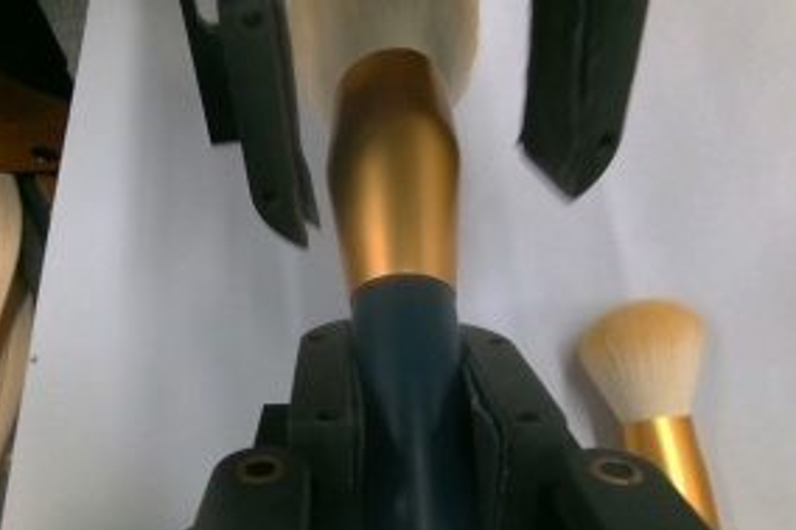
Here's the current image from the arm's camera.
[request] Viewing this photo on a small screen that starts at the top and scrolls down, which of the large brush near column 382, row 49 or the gold ferrule near column 393, row 147 comes into view first?
[reply] the large brush
[request] Seen from the camera, which direction should I sweep my arm to get from the makeup brush near column 643, row 343 over to the gold ferrule near column 393, row 147: right or left?
[reply] left
[request] If this photo were flipped horizontally, left to right, would the gold ferrule near column 393, row 147 be on the right or left side of the makeup brush near column 643, row 343?
[reply] right
[request] Reading the image from its top edge downward, does the large brush near column 382, row 49 come before the makeup brush near column 643, row 343?
[reply] yes
